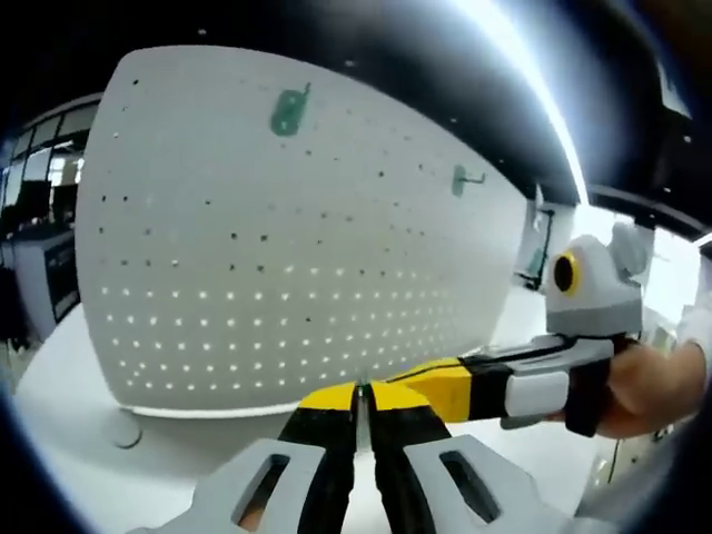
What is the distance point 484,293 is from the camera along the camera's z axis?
410mm

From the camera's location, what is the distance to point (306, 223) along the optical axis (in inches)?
7.91

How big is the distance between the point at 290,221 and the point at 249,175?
54 mm

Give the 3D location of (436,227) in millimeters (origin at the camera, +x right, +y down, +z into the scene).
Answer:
(99, -57, 287)

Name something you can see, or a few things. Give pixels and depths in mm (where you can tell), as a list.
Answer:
- white pegboard (278,234): 191 mm
- white counter (78,384)

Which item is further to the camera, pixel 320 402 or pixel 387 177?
pixel 387 177

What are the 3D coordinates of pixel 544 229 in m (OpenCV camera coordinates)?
(1.855, -0.423, 1.804)

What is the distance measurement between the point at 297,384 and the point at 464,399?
0.21 metres

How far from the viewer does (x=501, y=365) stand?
0.10 meters

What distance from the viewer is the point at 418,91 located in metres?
2.13

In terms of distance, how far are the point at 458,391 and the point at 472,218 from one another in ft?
0.97

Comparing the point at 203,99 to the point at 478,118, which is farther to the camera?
the point at 478,118

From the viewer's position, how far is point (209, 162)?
5.63 inches

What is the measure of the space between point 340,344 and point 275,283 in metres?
0.11

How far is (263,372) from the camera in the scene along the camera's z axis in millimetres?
218

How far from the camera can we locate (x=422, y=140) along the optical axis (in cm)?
23.8

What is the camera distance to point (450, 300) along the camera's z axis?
349mm

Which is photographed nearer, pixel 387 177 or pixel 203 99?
pixel 203 99
